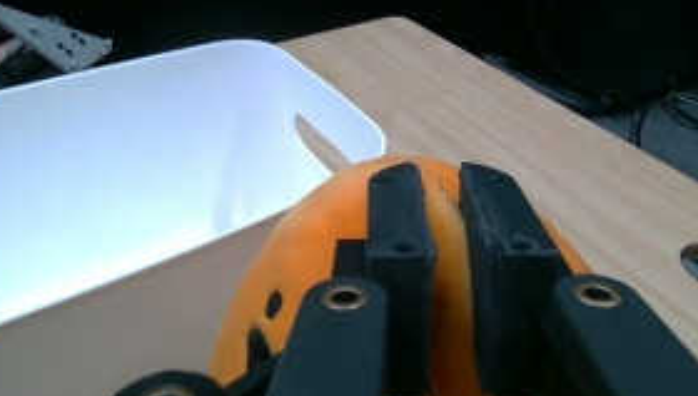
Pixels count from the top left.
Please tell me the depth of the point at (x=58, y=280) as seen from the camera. That's 39.7 cm.
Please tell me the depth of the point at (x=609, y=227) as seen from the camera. That's 42.4 cm.
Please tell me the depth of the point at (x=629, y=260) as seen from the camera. That's 39.7 cm.
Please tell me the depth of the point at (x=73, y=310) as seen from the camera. That's 20.2 cm.
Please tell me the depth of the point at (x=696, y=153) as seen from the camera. That's 155.4 cm.
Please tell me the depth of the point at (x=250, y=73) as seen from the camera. That's 37.4 cm.
